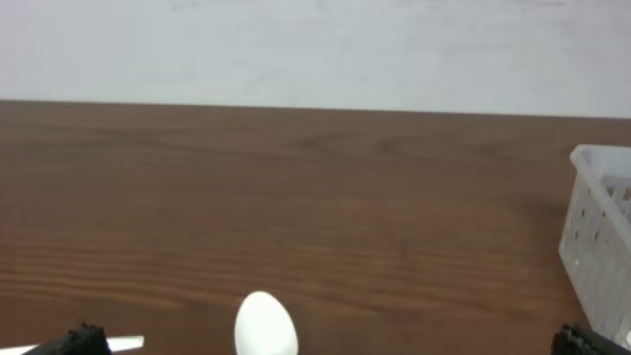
- nearer to lens (the spot at pixel (x=195, y=278) / the spot at pixel (x=60, y=344)): The spot at pixel (x=60, y=344)
- estimated depth of the spot at pixel (x=186, y=2): 56.7 cm
- foreground pick, the spot at pixel (x=253, y=354) vs the spot at pixel (x=143, y=54): The spot at pixel (x=253, y=354)
- estimated depth of the spot at pixel (x=567, y=249): 35.4 cm
- camera-to-spot at pixel (x=592, y=25) distance: 53.9 cm
- 3D dist the spot at pixel (x=60, y=344) to the spot at pixel (x=592, y=25): 62.0 cm
